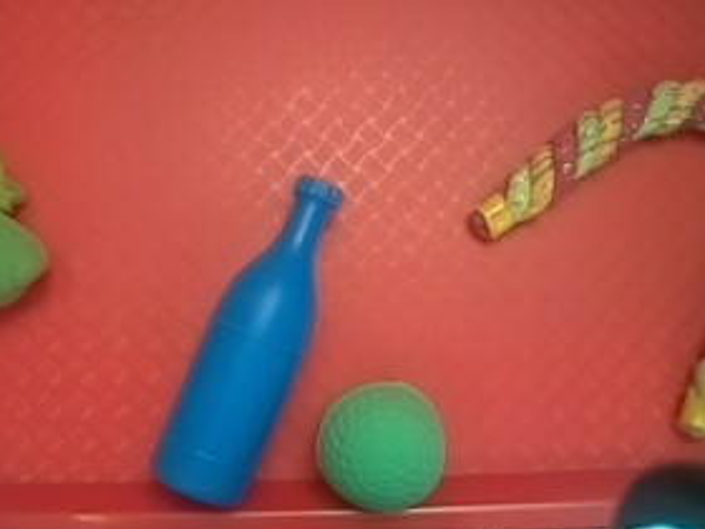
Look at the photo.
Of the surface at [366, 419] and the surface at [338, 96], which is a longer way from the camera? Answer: surface at [338, 96]
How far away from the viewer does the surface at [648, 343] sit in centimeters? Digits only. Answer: 30.4
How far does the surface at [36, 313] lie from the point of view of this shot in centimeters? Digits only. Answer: 28.3
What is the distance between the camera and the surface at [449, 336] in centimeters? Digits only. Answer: 29.8
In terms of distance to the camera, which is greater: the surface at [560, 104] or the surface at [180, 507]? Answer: surface at [560, 104]
